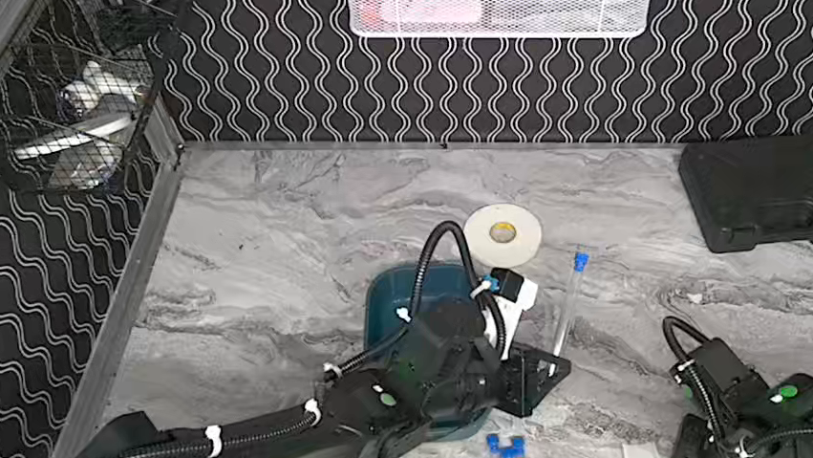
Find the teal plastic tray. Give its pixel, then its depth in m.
(390, 289), 0.986 m
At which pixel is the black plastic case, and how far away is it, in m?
(748, 191), 1.098 m
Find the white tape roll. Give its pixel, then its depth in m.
(498, 236), 1.109 m
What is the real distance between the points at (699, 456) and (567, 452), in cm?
18.7
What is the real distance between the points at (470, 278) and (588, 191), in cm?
49.1
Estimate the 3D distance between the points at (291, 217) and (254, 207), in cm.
6.9
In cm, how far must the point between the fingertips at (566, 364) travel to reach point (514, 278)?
12.9
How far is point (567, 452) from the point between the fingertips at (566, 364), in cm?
16.0
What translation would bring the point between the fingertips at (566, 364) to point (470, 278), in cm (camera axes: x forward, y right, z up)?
-7.2, -10.8, 10.3
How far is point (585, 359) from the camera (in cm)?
98.3
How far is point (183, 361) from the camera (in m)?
0.976
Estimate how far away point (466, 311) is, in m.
0.673
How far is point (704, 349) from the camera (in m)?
0.700
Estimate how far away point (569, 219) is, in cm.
114.0
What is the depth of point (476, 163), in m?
1.213
